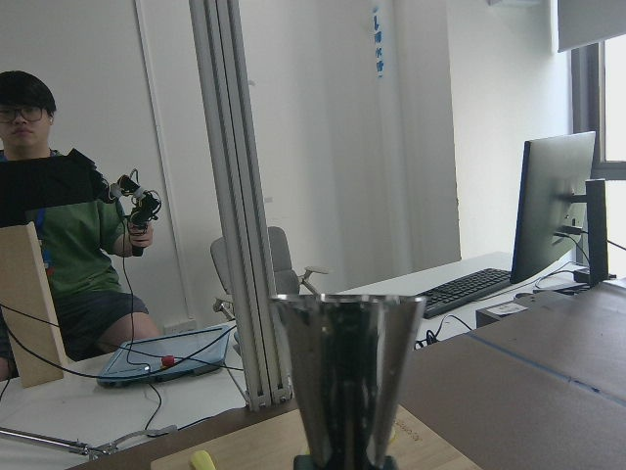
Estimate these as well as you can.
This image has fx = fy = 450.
Question: Distance between the surface at (100, 372) and the surface at (57, 164) please
Answer: ~52.3 cm

Question: Depth to the surface at (113, 324), please.
Answer: ~146.0 cm

Question: Going by depth from the camera, is the surface at (422, 53) the nearer one relative to the surface at (57, 164)? Answer yes or no.
Answer: No

Question: How far off is the surface at (100, 372) from whoever took this picture?
Answer: ~113.7 cm

Question: The surface at (595, 323) vs the surface at (47, 346), which is nearer the lens?
Answer: The surface at (595, 323)

Question: From where this photo was taken, how far away is the surface at (424, 89)?
Answer: ~251.2 cm

Question: Find the real distance, not the image one, between the surface at (113, 324) and the surface at (422, 53).
Answer: ~204.8 cm

